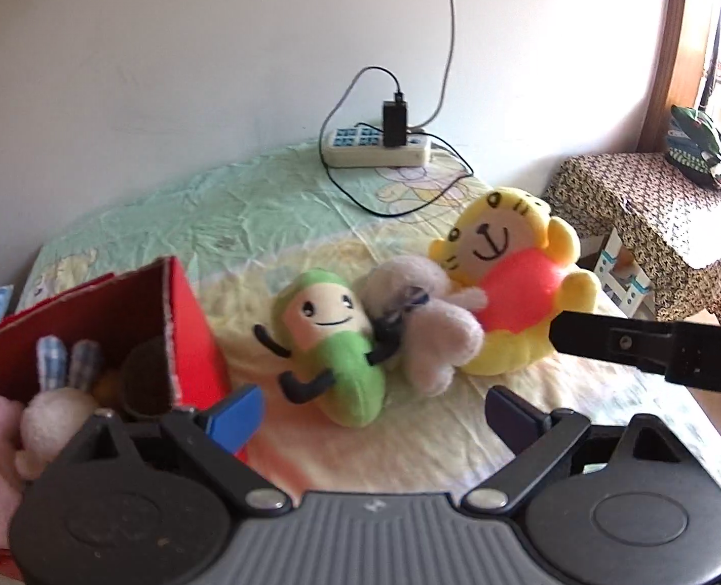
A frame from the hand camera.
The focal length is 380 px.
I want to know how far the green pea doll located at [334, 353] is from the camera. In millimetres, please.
264 mm
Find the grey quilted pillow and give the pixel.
I can't see the grey quilted pillow here.
